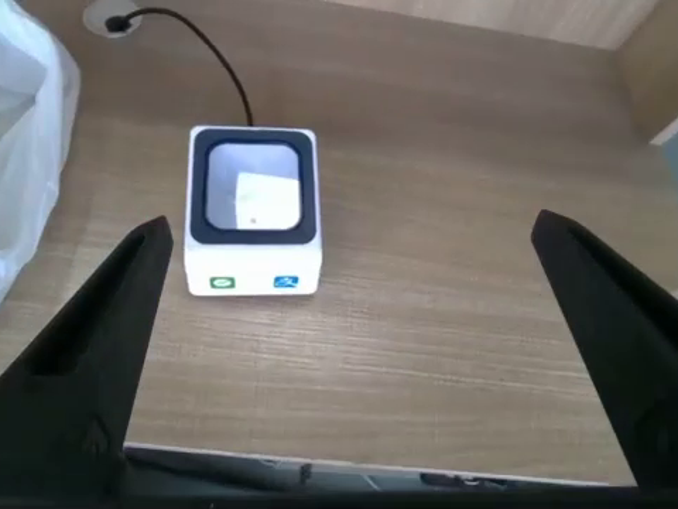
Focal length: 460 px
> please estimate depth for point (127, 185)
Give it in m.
0.379
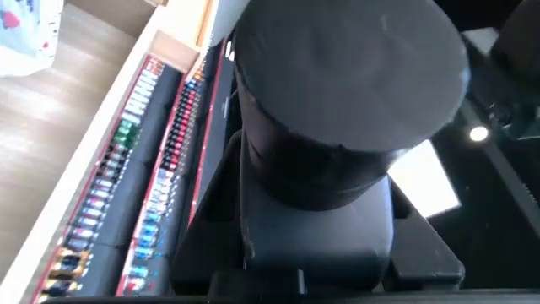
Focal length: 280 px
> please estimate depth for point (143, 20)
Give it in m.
0.917
